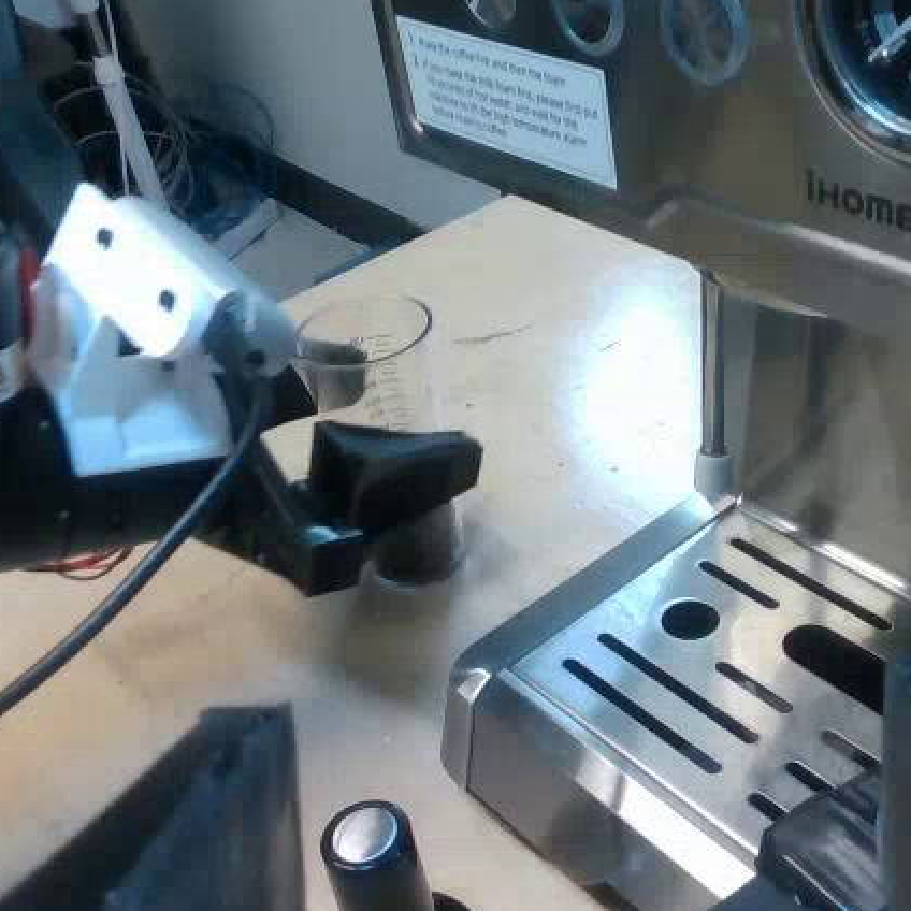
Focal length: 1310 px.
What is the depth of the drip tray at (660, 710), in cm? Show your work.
Physical span ~ 13.3 cm
Edges: (543, 852), (814, 552)
Span in the image = sqrt((814 - 543)**2 + (852 - 552)**2) = 404 px
Distance = focal length * physical span / span in the image = 1310 * 13.3 / 404 = 43.1 cm
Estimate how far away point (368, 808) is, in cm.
36.0
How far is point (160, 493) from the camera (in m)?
0.42
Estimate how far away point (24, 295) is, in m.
0.40
